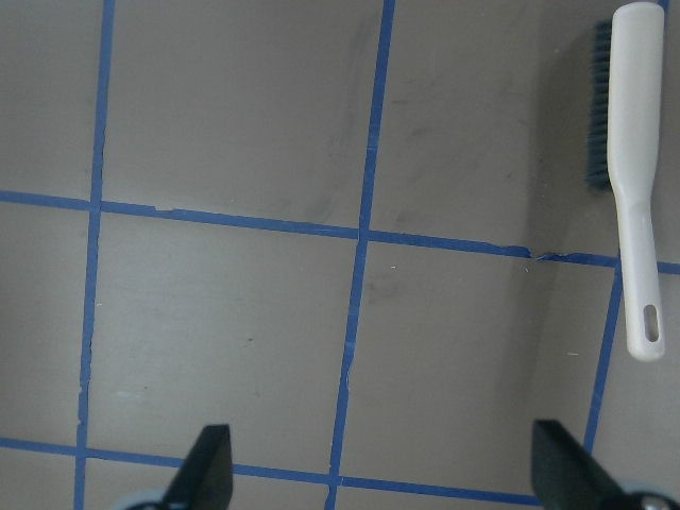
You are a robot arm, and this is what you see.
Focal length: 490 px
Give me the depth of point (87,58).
It's about 43.3 cm away.
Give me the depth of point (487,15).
It's about 42.7 cm away.
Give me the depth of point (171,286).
It's about 45.7 cm away.
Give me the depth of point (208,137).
It's about 44.1 cm away.
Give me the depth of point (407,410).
It's about 46.9 cm away.
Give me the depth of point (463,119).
It's about 43.8 cm away.
